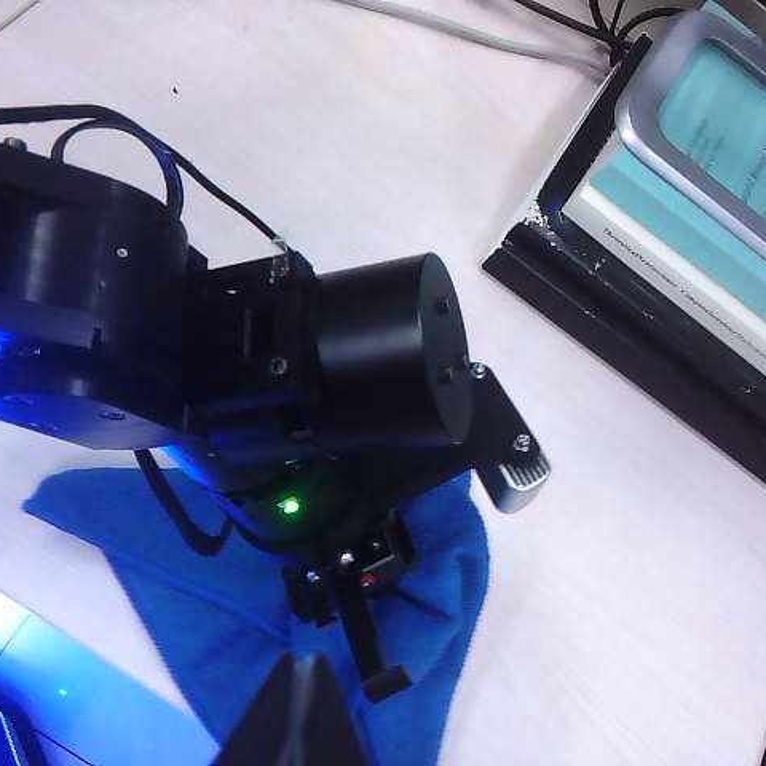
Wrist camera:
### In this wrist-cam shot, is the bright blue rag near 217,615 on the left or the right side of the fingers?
It's left for the bright blue rag near 217,615.

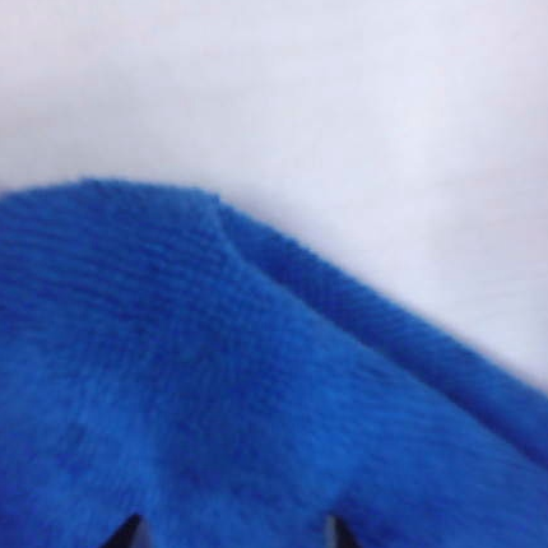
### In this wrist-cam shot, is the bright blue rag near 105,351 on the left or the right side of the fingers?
It's left for the bright blue rag near 105,351.

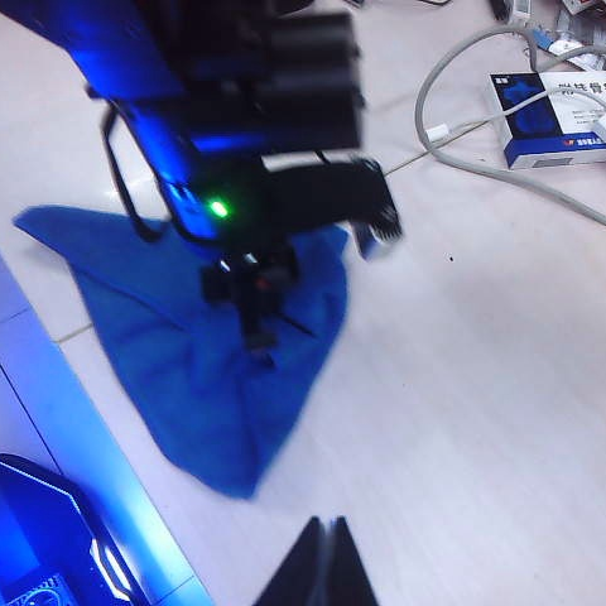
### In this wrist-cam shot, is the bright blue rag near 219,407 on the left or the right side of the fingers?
It's left for the bright blue rag near 219,407.

